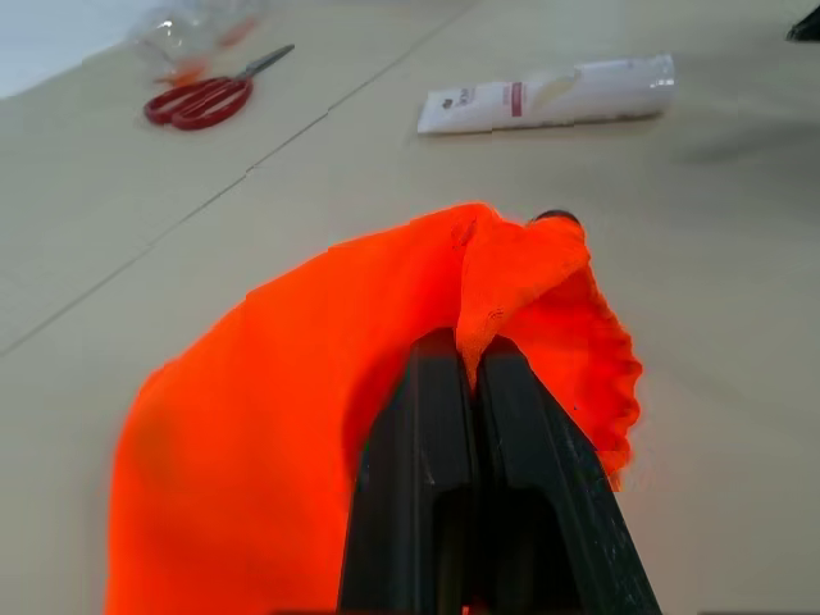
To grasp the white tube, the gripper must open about 3 cm.
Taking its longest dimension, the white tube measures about 16 cm.
